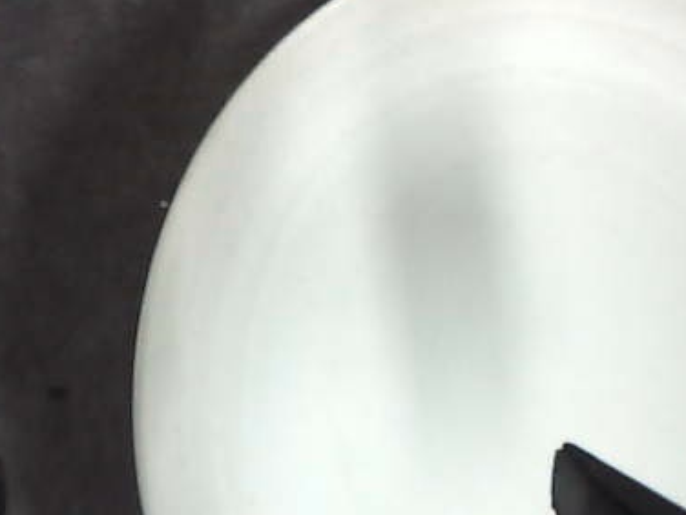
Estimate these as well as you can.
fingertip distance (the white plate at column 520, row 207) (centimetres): 11.1
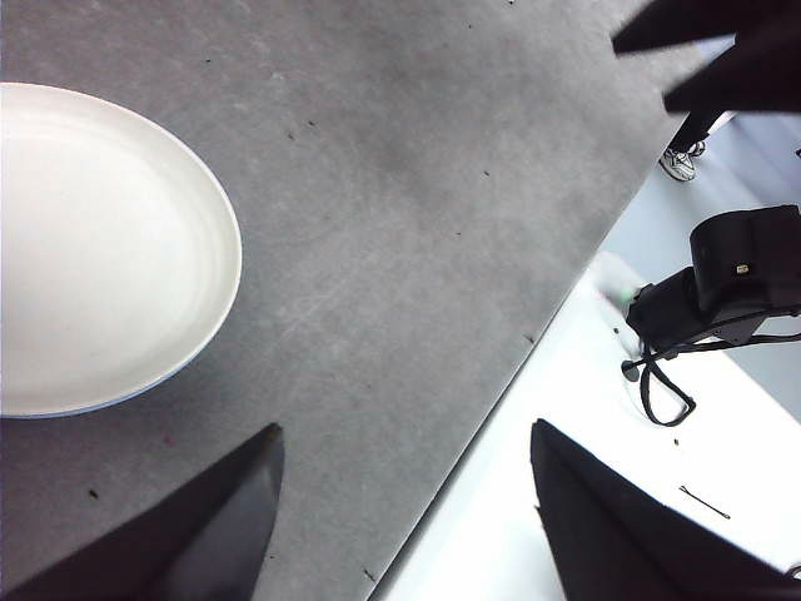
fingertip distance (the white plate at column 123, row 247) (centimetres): 28.6
